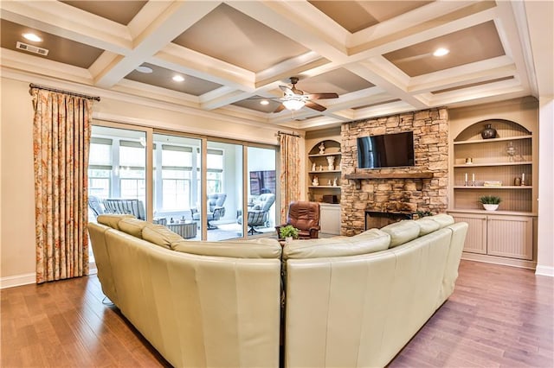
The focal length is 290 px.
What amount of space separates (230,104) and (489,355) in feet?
17.9

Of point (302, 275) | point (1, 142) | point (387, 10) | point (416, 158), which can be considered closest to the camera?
point (302, 275)

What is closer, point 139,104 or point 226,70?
point 226,70

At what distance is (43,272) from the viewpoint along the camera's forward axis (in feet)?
13.0

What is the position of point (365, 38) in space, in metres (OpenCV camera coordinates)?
(0.97, -1.59, 3.19)

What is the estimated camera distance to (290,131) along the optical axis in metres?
7.59

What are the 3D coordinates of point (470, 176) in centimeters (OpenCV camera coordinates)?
(376, -14, 568)

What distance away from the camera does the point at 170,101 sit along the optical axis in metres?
5.21

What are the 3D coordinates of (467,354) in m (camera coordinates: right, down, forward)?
(1.50, 1.35, 2.31)

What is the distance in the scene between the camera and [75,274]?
421 cm

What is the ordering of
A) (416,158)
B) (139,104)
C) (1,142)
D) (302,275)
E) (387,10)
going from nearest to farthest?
(302,275), (387,10), (1,142), (139,104), (416,158)

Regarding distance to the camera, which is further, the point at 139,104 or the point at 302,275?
the point at 139,104

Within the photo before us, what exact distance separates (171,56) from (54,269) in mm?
3318

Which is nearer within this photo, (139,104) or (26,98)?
(26,98)

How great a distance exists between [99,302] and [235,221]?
3.61 meters

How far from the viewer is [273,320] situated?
5.74ft

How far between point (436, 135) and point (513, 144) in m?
1.25

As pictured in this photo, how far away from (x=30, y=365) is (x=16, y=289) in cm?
213

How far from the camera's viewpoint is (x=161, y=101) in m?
5.14

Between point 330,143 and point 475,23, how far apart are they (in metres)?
5.20

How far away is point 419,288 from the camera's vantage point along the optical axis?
2391 mm

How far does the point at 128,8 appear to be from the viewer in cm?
280

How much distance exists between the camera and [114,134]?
4.82 metres
